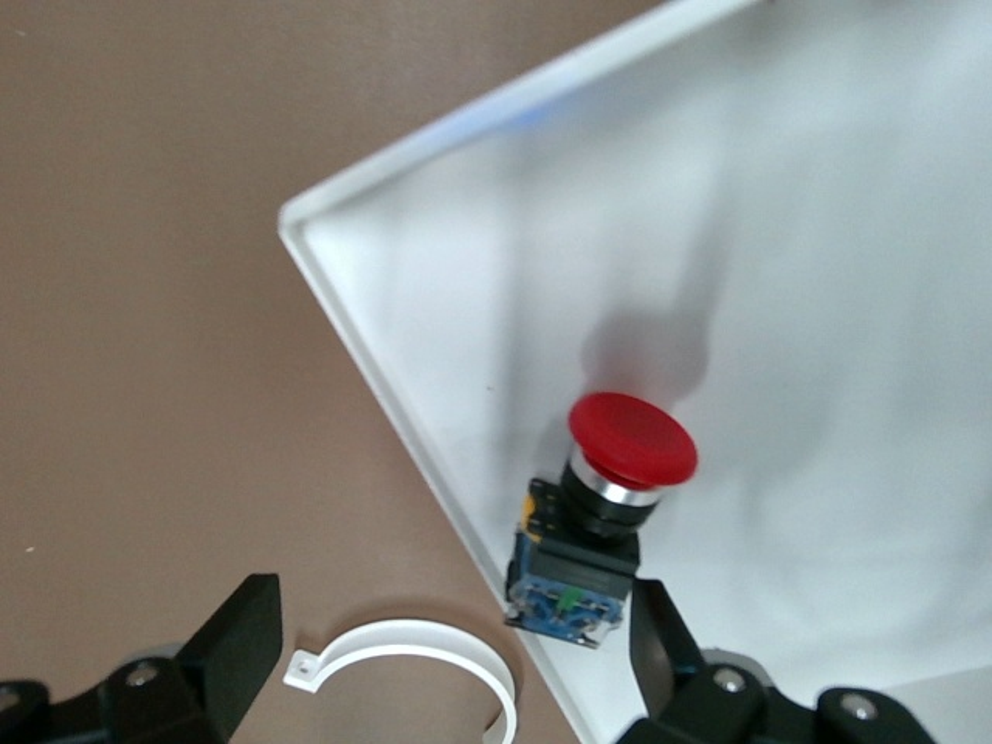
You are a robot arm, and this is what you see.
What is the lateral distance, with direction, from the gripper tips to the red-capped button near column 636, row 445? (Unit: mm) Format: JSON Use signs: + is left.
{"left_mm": -49}
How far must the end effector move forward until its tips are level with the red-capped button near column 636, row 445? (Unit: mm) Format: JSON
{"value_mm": 8}
